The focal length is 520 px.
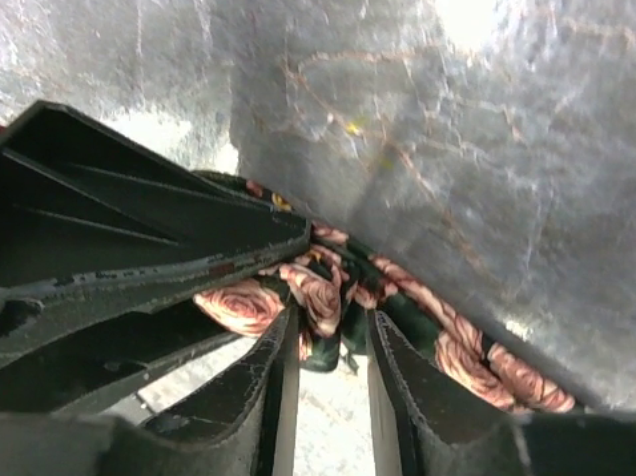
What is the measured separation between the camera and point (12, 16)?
0.213 metres

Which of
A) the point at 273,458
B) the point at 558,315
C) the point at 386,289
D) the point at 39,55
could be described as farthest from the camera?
the point at 39,55

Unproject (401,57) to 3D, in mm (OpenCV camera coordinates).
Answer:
(19, -41, 118)

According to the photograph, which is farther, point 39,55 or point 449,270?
point 39,55

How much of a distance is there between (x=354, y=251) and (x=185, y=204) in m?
0.050

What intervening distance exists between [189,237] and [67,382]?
0.049 metres

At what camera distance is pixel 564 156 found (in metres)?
0.105

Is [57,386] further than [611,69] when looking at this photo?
Yes

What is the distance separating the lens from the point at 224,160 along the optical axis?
173 mm

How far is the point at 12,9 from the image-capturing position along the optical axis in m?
0.211

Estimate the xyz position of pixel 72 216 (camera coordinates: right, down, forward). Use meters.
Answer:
(-0.062, -0.005, 0.134)

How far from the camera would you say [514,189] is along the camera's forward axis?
115mm

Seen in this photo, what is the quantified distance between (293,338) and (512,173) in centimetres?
6.5

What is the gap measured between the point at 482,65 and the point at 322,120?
0.153 ft

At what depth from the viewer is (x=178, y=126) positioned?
0.179 m

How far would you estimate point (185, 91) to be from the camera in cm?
16.9

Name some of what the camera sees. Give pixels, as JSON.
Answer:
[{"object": "tie", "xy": [490, 375]}]

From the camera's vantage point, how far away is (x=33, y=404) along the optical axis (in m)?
0.129
